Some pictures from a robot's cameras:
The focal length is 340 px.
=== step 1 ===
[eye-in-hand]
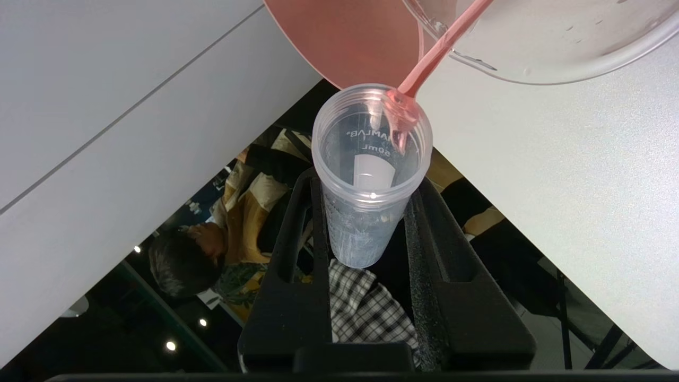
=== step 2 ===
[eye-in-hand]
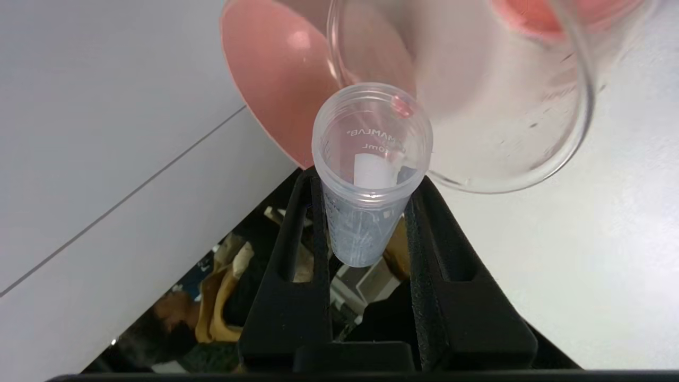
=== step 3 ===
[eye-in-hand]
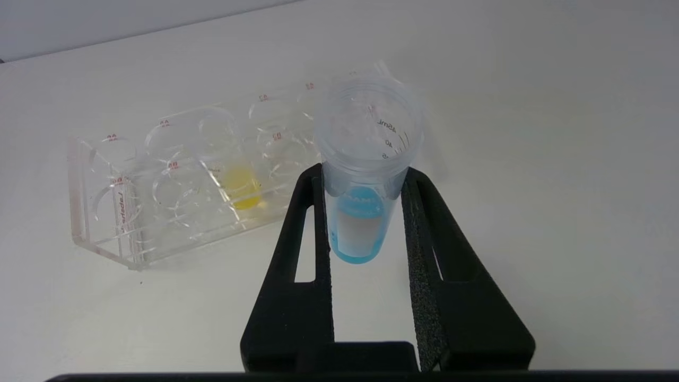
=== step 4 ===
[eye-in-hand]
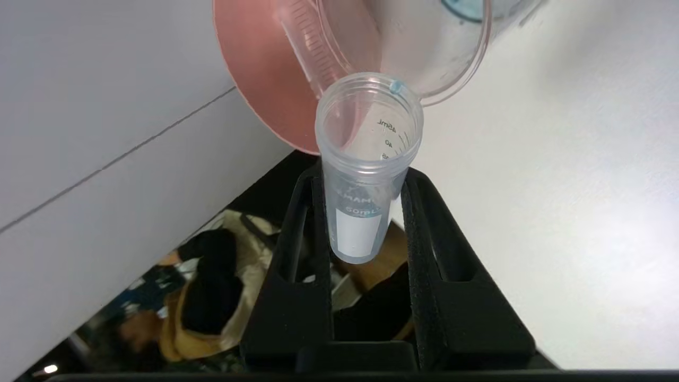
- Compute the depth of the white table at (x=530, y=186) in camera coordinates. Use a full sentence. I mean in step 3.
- The camera's distance to the white table at (x=530, y=186) comes out to 13 inches.
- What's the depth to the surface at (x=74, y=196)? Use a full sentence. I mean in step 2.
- The surface at (x=74, y=196) appears at a camera distance of 12 inches.
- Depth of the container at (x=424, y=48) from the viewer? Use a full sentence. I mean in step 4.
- The depth of the container at (x=424, y=48) is 10 inches.
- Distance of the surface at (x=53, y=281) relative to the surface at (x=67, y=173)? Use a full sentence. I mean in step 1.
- The segment joining the surface at (x=67, y=173) and the surface at (x=53, y=281) has a length of 9 inches.
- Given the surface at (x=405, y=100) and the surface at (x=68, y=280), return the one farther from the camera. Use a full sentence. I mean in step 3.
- Between the surface at (x=405, y=100) and the surface at (x=68, y=280), the one lying at greater depth is the surface at (x=68, y=280).
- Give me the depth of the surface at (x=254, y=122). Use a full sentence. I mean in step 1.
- From the lens, the surface at (x=254, y=122) is about 25 inches away.
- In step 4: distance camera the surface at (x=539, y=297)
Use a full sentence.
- By my estimate, the surface at (x=539, y=297) is 13 inches from the camera.
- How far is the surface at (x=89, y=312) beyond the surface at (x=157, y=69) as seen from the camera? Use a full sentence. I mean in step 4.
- How much farther the surface at (x=89, y=312) is than the surface at (x=157, y=69) from the camera: 9 inches.
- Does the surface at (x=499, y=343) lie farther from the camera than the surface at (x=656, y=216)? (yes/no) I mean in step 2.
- No.
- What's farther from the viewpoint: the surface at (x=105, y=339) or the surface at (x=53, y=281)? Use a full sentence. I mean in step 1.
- Comparing how far the surface at (x=105, y=339) and the surface at (x=53, y=281) are from the camera, the farther is the surface at (x=105, y=339).
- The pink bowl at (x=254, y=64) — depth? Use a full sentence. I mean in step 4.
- From where the picture was taken, the pink bowl at (x=254, y=64) is about 12 inches away.
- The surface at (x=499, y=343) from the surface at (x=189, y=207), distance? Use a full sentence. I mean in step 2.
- Measured point to point, the surface at (x=499, y=343) and the surface at (x=189, y=207) are 19 inches apart.
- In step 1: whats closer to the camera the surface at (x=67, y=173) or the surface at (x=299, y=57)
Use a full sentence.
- Of the two, the surface at (x=67, y=173) and the surface at (x=299, y=57), the one nearest the camera is the surface at (x=67, y=173).
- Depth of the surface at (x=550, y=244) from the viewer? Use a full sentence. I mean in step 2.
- The scene depth at the surface at (x=550, y=244) is 10 inches.
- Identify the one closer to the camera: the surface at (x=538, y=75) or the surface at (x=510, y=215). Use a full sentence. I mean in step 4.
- Comparing how far the surface at (x=538, y=75) and the surface at (x=510, y=215) are from the camera, the nearer is the surface at (x=538, y=75).
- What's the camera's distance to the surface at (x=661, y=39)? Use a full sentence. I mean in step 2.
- Measured from the camera, the surface at (x=661, y=39) is 5 inches away.
